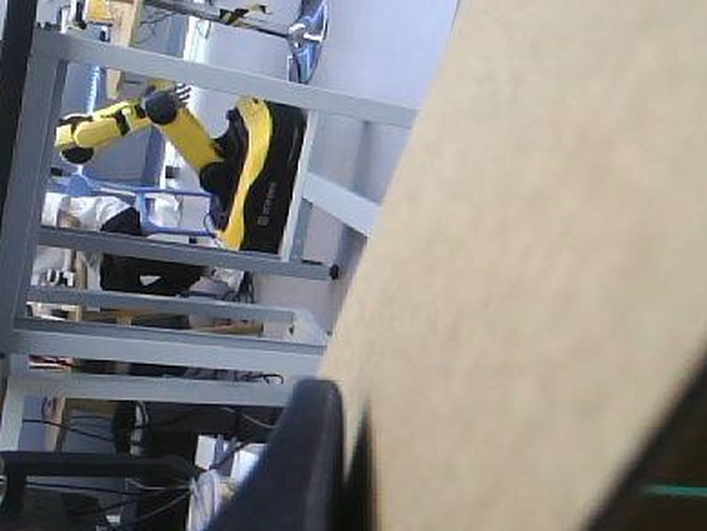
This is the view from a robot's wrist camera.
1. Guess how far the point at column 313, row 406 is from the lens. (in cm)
10.8 cm
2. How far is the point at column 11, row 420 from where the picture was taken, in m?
2.405 m
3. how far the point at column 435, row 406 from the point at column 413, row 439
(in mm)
6 mm
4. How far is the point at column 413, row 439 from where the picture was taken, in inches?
3.4 in
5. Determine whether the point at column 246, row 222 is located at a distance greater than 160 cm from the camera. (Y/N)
Y
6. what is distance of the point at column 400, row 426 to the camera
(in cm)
9.1 cm
